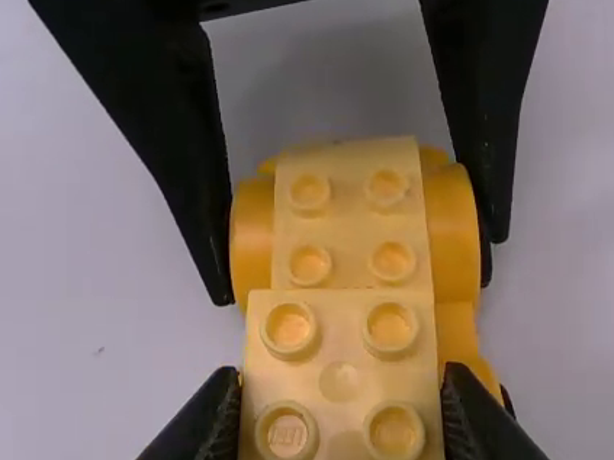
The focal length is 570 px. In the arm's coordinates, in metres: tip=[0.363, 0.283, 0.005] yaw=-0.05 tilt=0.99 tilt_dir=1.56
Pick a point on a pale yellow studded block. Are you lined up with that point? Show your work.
Pale yellow studded block: pixel (338, 447)
Going straight down, the gripper lands at: (344, 399)
Offset right in the picture ~ -0.001 m
Offset up in the picture ~ -0.009 m
Picture right, in the arm's axes = (cos(yaw), sin(yaw)) = (cos(-0.05), sin(-0.05)) = (0.999, -0.050)
Picture up, in the arm's axes = (-sin(yaw), cos(yaw)) = (0.050, 0.999)
Move = offset right * picture right + offset up * picture up = -0.001 * (0.999, -0.050) + (-0.009) * (0.050, 0.999) = (-0.001, -0.009) m
Goal = tip + move = (0.363, 0.283) + (-0.001, -0.009) = (0.362, 0.274) m
Length of the move = sqrt((-0.001)**2 + (-0.009)**2) = 0.009 m
Lined up (within 0.02 m)? 0.009 < 0.02, so yes
